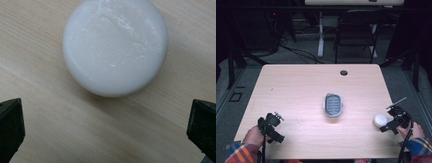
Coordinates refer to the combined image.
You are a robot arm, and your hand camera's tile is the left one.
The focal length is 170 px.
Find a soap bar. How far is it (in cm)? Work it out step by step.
Pixel: (116, 46)
Edge pixels: (63, 48), (166, 48)
Size in pixels = 166 − 63 = 103 px
Actual size ≈ 6.2 cm
Distance = focal length × actual size ÷ size in pixels = 170 × 6.2 ÷ 103 = 10.2 cm
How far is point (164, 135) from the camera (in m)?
0.136
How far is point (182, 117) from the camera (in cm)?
13.3
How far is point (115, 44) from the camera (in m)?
0.099
